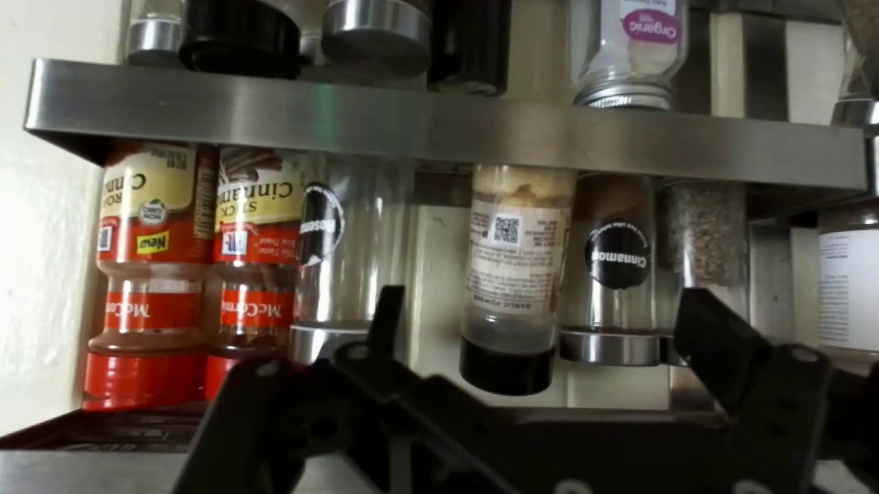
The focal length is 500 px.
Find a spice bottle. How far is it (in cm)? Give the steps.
Pixel: (516, 267)
Edge pixels: (507, 395), (525, 167)
Size in the image = √((525 - 507)² + (395 - 167)²) = 229 px
Real size ≈ 8.4 cm
Depth = focal length · real size / size in the image = 500 · 8.4 / 229 = 18.3 cm
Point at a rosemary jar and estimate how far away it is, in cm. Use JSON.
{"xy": [354, 261], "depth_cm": 18.6}
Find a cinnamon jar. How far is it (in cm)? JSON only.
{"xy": [608, 302], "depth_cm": 22.5}
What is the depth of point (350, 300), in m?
0.187
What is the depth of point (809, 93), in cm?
29.2
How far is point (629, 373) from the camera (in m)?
0.260
